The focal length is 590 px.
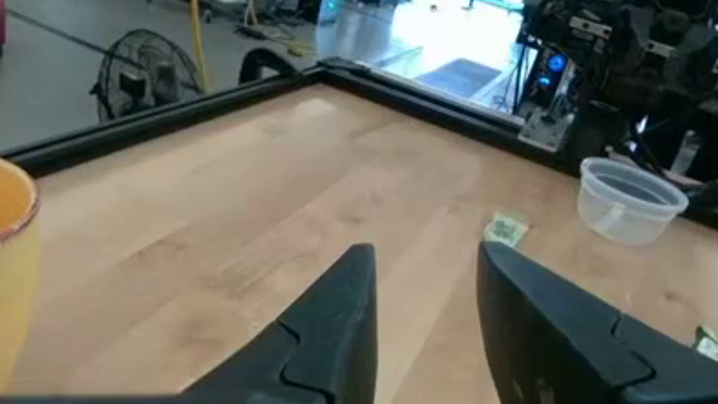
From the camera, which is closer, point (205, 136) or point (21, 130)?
point (205, 136)

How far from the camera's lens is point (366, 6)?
15.312 feet

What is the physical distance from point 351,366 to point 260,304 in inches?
12.30

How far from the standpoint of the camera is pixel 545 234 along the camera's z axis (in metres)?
0.555

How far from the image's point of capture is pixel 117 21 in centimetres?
372.2

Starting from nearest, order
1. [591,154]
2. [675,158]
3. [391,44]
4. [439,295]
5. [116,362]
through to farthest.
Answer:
[116,362] < [439,295] < [591,154] < [675,158] < [391,44]

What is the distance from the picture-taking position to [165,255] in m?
0.394

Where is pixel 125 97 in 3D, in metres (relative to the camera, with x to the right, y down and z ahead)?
(-0.745, -0.333, 1.870)

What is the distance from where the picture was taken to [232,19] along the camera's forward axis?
417.0 centimetres

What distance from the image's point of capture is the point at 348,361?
0.220 feet

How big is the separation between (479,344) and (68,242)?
27.2 cm

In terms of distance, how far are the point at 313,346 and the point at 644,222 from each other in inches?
22.25

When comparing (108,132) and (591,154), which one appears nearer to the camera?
(108,132)

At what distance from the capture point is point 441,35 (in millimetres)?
4329

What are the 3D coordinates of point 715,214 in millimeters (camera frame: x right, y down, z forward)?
(416, 15, 684)

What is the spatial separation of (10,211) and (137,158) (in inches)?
10.32

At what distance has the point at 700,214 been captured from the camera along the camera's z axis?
68.8cm

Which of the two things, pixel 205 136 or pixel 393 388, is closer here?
pixel 393 388

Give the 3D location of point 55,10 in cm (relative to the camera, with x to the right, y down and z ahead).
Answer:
(-192.6, -121.7, 367.8)

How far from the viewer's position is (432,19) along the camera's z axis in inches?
178.98

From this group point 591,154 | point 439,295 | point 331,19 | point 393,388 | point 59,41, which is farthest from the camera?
point 331,19

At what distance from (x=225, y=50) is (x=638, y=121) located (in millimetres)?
3195

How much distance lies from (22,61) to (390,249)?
321.0 cm
